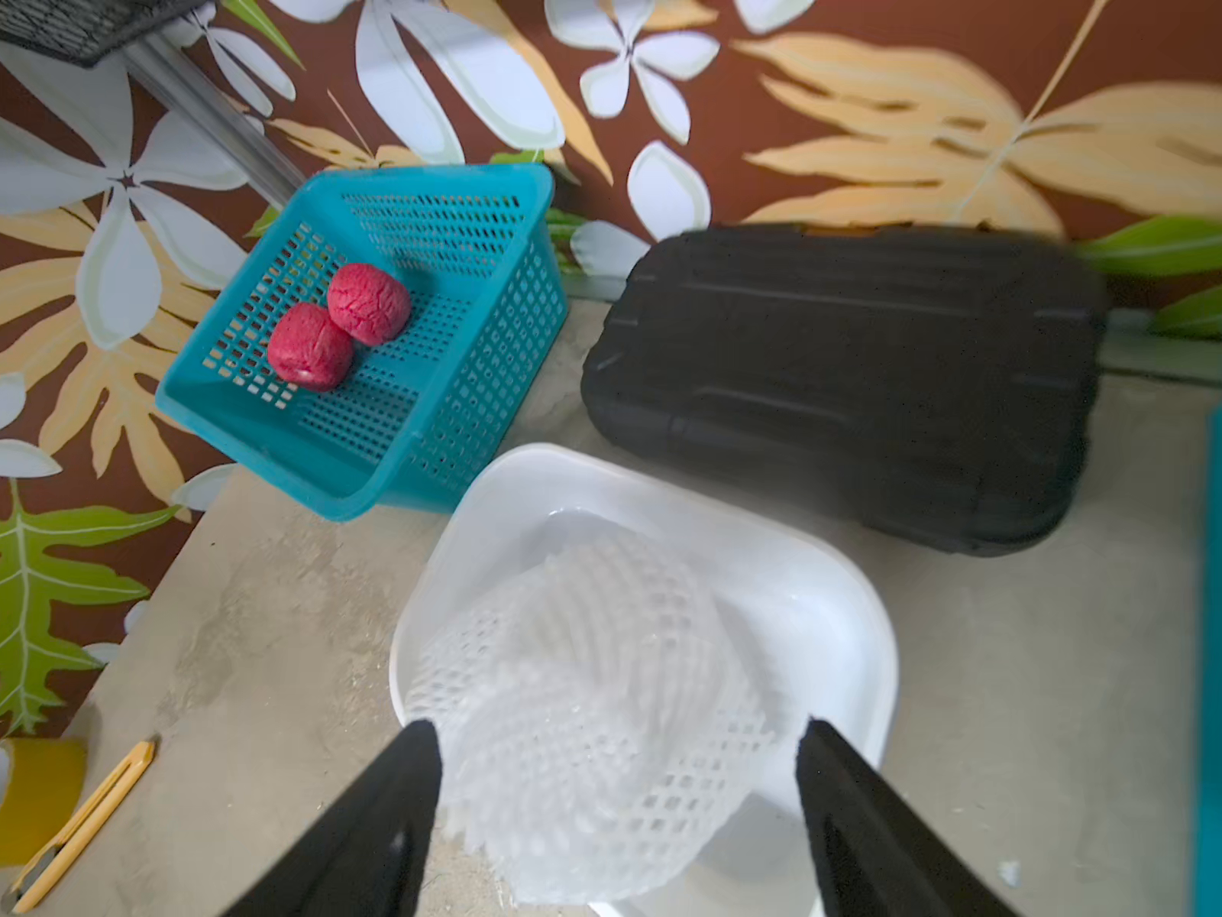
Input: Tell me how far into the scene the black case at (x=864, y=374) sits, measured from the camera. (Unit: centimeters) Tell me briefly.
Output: The range from the camera to the black case at (x=864, y=374) is 24.6cm.
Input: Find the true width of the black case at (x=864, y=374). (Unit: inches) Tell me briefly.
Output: From the image, the width of the black case at (x=864, y=374) is estimated at 5.5in.
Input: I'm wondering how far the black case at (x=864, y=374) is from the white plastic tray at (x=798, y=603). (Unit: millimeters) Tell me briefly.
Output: The distance from the white plastic tray at (x=798, y=603) to the black case at (x=864, y=374) is 113mm.
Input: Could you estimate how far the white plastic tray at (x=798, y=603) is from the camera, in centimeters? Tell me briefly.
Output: The distance from the camera to the white plastic tray at (x=798, y=603) is 27.0cm.
